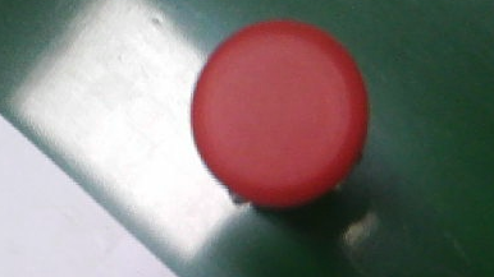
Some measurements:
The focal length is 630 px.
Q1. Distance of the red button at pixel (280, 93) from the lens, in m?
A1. Roughly 0.104 meters.

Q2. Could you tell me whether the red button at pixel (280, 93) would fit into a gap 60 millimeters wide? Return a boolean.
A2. true

